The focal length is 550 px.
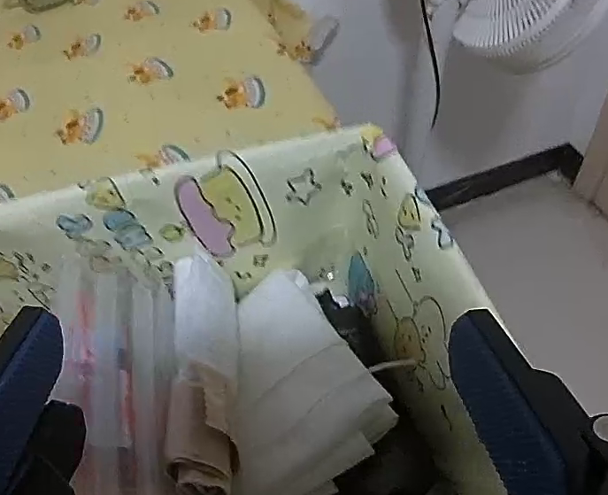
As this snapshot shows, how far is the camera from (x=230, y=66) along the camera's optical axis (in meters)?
0.39

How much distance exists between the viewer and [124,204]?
0.18 metres

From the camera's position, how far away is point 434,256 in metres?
0.17

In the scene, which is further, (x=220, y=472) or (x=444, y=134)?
(x=444, y=134)

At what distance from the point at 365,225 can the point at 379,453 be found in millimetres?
89

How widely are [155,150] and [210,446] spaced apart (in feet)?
0.76

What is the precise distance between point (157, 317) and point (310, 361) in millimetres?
52

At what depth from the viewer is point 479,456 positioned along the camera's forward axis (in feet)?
0.52

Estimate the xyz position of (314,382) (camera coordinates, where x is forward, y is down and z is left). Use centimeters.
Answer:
(16.8, 4.3, -0.4)

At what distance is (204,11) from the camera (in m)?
0.45

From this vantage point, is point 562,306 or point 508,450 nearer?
point 508,450

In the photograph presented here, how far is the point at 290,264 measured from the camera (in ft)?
0.74

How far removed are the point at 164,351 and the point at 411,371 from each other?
8.6cm

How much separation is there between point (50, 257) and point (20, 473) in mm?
121

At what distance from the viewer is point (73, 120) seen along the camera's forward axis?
1.167 ft

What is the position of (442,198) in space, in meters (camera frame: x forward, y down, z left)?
(1.201, -0.104, -0.312)

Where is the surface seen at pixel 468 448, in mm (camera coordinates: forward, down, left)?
(162, 66, -53)

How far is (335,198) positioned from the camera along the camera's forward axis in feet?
0.70

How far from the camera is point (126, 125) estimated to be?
350mm

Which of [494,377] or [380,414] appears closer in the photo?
[494,377]

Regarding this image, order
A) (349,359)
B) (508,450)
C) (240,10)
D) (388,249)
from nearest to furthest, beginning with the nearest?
(508,450) → (349,359) → (388,249) → (240,10)

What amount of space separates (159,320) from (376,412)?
76 mm

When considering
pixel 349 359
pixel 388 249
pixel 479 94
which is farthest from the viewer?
pixel 479 94
